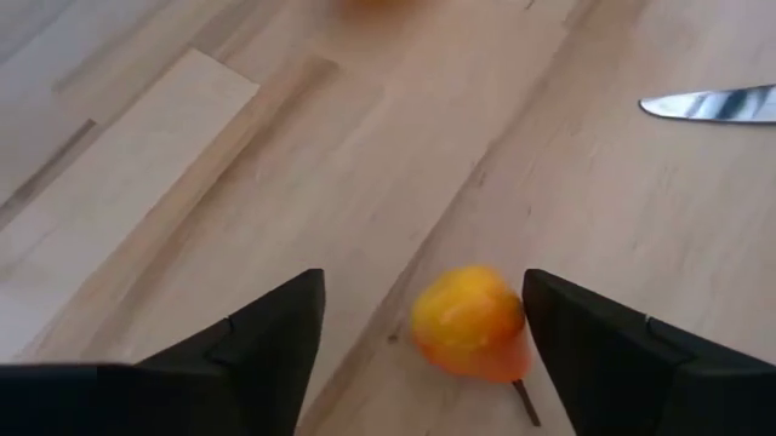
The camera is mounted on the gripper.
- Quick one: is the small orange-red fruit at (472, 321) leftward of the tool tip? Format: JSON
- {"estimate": false}
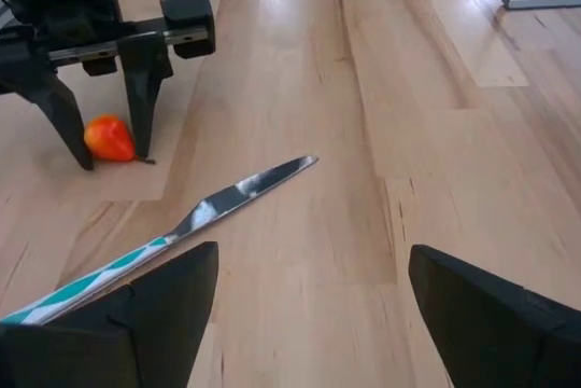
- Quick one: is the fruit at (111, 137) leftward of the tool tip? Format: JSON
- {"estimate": true}
